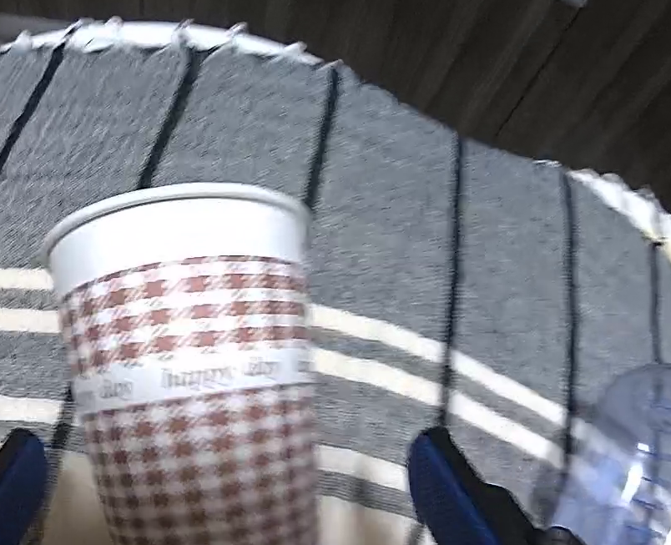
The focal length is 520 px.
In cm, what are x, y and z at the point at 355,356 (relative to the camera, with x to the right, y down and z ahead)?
(0.7, 2.9, 17.5)

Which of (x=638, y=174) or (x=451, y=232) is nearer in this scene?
(x=451, y=232)

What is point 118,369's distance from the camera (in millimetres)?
99

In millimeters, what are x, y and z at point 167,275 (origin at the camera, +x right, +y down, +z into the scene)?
(-34, 0, 101)

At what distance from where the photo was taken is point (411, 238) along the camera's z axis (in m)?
0.20

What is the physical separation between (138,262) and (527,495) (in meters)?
0.16

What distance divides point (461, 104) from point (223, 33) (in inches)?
23.43

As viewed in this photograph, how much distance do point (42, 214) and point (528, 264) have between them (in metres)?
0.20

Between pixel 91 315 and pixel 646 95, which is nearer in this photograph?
pixel 91 315

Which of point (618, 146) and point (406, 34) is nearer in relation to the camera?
point (406, 34)

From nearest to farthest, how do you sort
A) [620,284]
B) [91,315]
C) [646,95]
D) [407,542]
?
[91,315]
[407,542]
[620,284]
[646,95]

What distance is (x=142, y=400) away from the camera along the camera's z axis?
9.8 cm

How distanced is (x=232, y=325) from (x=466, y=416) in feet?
0.35

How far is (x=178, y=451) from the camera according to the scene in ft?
0.32

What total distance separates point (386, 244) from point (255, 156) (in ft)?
0.20

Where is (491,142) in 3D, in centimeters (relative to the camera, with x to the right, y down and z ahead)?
(26.2, -21.0, 79.9)

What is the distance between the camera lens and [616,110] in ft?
2.21

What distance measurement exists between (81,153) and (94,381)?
0.389 feet

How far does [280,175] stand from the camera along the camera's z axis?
200mm

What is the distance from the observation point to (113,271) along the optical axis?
10.1 cm

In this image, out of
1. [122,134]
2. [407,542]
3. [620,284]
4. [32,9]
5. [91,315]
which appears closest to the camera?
[91,315]

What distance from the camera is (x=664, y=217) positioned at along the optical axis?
0.27 m

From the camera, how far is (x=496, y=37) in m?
0.63
